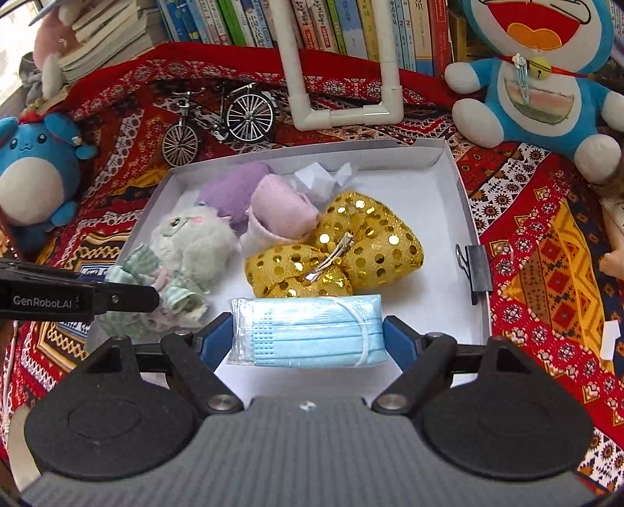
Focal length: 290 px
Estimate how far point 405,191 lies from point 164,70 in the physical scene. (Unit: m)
Best guess: 0.329 meters.
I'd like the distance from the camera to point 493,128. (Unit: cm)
Estimated at 23.8 centimeters.
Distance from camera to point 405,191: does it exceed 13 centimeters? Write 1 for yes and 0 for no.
1
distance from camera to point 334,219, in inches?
Maybe 7.7 inches.
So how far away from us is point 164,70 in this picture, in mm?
Roughly 289 millimeters from the viewpoint.
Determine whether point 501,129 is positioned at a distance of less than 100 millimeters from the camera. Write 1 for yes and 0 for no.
0
